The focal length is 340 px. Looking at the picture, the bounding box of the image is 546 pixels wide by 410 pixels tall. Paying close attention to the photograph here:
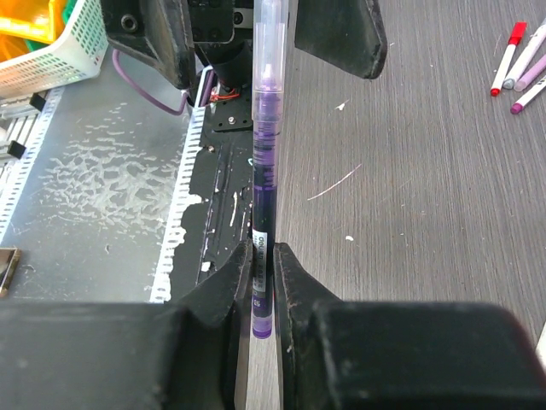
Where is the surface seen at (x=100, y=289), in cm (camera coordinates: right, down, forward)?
(-23.8, 11.3, 47.1)

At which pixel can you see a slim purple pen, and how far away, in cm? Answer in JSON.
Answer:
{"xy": [263, 171], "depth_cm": 12.4}

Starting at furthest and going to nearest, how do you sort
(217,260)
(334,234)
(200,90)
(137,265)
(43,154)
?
(43,154) > (200,90) > (137,265) > (217,260) > (334,234)

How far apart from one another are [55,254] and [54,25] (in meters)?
0.418

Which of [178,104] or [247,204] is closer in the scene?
[247,204]

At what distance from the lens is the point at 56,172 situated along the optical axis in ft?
1.976

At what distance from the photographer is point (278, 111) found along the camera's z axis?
116mm

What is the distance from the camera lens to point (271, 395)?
350mm

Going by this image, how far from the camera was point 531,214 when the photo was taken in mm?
337

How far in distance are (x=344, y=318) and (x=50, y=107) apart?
2.733 ft

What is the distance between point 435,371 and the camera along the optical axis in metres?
0.030

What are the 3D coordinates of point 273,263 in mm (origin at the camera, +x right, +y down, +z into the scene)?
(2, 23, 142)

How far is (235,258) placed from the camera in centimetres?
11.9

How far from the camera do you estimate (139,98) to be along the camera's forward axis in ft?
1.992

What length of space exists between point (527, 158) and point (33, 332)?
45.1 centimetres

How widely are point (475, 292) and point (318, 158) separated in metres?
0.233

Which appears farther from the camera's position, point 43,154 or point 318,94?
point 43,154

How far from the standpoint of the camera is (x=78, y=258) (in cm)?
50.7
